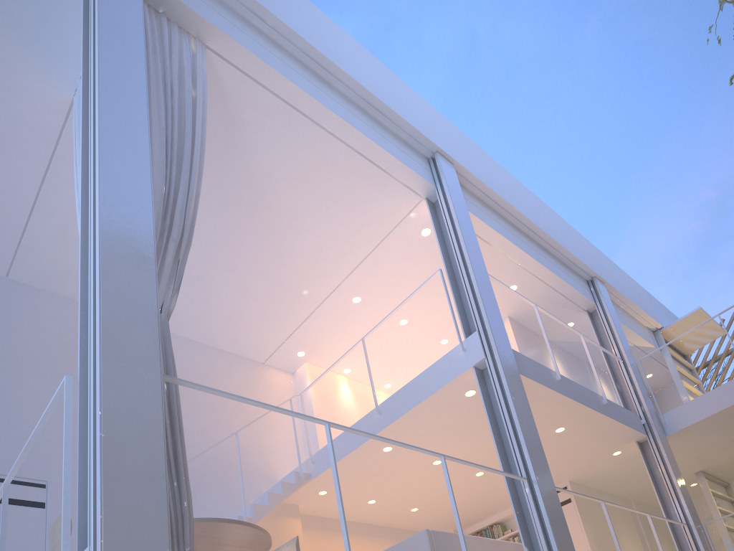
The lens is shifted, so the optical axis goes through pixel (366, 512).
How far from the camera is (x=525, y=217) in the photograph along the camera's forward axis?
394 cm

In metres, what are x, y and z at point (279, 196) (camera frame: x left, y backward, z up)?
(0.48, -3.23, 1.73)

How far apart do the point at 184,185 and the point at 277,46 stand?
1291 millimetres

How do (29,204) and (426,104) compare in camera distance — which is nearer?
(29,204)

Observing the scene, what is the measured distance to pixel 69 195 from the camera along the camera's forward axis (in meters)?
3.01

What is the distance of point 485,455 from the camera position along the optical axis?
3.97 metres

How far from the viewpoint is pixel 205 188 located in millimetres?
3107

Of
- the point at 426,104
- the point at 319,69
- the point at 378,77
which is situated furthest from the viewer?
the point at 426,104

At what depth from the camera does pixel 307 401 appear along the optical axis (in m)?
4.52

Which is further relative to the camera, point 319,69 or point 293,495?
point 293,495

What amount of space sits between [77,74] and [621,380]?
376 cm

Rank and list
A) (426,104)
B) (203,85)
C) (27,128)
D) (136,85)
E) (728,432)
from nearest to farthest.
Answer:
(136,85) < (203,85) < (27,128) < (426,104) < (728,432)

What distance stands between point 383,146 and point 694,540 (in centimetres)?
302

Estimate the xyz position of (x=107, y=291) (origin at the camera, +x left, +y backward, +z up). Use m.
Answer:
(0.65, -1.47, 0.55)

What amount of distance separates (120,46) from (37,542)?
2.14 meters

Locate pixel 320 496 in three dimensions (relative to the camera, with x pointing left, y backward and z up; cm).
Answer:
(33, -414, 11)

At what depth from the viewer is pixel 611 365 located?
447 centimetres

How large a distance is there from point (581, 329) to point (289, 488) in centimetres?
285

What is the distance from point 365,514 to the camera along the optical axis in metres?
4.60

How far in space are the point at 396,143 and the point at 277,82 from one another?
0.77m

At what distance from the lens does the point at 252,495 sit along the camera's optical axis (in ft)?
13.1

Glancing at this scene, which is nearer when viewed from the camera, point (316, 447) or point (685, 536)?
point (685, 536)

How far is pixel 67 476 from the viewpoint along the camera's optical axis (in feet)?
4.57
